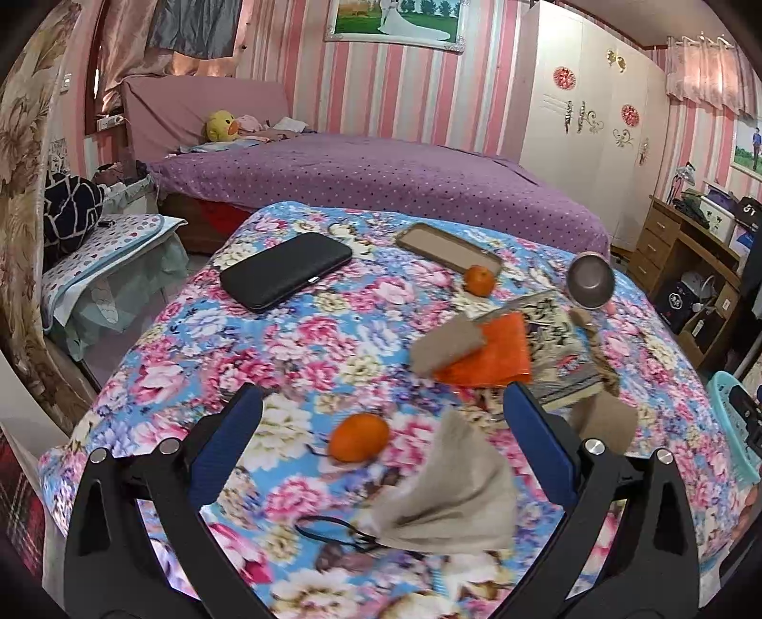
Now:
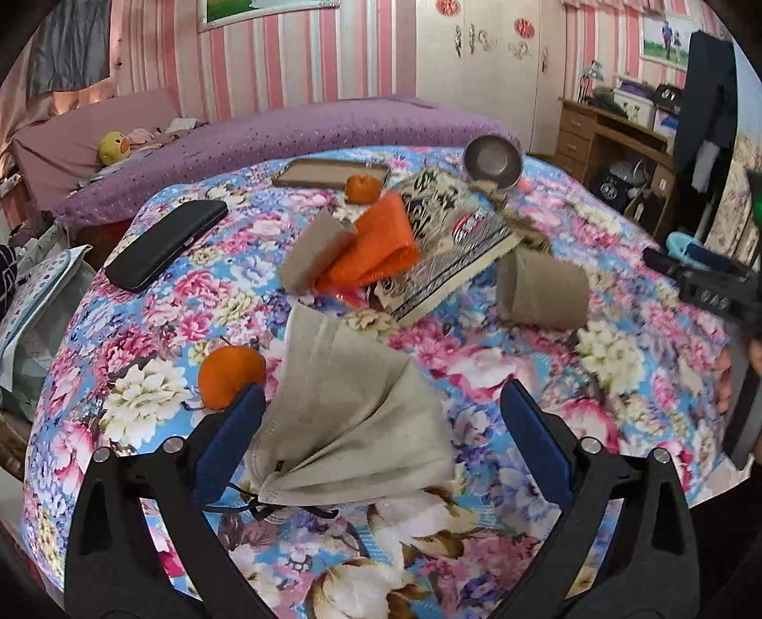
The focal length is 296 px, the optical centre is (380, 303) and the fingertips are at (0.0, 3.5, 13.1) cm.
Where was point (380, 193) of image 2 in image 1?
[494, 288]
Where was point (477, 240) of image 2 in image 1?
[575, 380]
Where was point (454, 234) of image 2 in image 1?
[558, 369]
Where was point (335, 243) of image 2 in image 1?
[467, 348]
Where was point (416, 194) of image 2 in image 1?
[534, 319]
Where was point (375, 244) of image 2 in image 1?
[495, 358]
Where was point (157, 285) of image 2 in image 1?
[280, 316]
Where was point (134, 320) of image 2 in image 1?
[253, 343]
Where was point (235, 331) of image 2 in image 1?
[362, 393]
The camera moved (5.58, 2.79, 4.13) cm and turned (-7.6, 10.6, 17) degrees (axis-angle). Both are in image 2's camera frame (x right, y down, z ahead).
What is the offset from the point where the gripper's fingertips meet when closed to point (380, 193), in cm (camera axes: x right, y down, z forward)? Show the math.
In image 1: (494, 288)
Lens distortion: too large to triangulate
Depth: about 32.3 cm
Right of the camera: about 0.0 cm
Down from the camera: about -12.7 cm
From the fingertips = (right, down, depth) - fingertips = (0.0, -12.7, 32.3) - (0.0, 3.5, 13.1) = (0.0, -16.2, 19.2) cm
Is that point where the fingertips would close? no
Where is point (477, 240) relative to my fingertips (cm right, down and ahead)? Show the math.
In image 1: (575, 380)
Lens distortion: too large to triangulate
Depth: about 15.6 cm
Right of the camera: about 5.4 cm
Down from the camera: about -3.5 cm
From the fingertips = (right, down, depth) - fingertips = (5.4, -3.5, 15.6) - (0.0, 3.5, 13.1) = (5.4, -7.0, 2.5) cm
Is that point where the fingertips would close? no
